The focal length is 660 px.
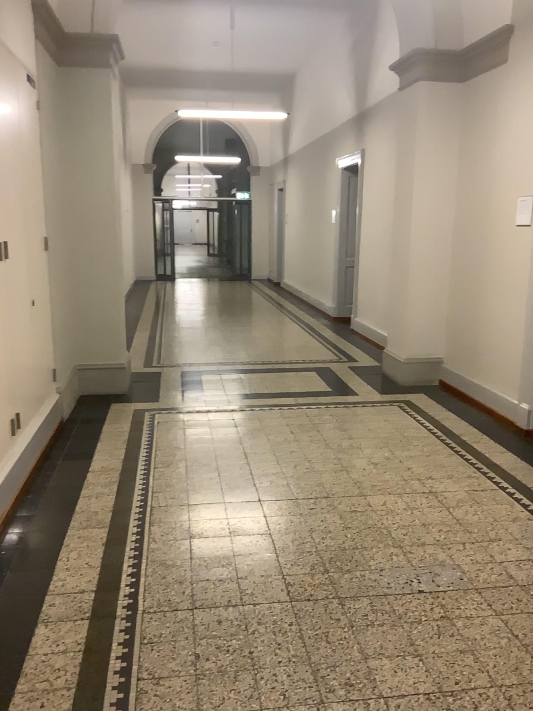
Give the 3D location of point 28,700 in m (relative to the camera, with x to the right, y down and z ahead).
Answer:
(-0.77, 1.11, 2.16)

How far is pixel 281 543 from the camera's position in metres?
3.22

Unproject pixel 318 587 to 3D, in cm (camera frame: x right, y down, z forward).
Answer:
(22, 99, 283)

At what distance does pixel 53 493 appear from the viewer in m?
3.74

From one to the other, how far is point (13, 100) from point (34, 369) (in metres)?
1.66

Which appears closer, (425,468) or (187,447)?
(425,468)

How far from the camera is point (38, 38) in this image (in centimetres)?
469

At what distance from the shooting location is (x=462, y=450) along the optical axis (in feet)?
14.8

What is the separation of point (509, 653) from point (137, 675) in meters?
1.33

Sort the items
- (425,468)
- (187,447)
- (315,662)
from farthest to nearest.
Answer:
(187,447) > (425,468) > (315,662)

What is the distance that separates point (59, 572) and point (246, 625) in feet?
3.02

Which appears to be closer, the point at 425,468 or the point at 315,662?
the point at 315,662

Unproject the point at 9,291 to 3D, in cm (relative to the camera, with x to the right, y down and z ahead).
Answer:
(-140, -35, 363)

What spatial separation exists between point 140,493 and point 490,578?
1.91 metres

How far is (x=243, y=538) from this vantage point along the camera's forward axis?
3277mm

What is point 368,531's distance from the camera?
336cm

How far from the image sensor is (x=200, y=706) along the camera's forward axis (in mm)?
2144

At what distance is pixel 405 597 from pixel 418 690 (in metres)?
0.56

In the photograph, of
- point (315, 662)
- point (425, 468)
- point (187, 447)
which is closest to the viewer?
point (315, 662)

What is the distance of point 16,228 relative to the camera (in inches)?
150

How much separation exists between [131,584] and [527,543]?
188 cm

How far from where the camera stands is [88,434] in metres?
4.69
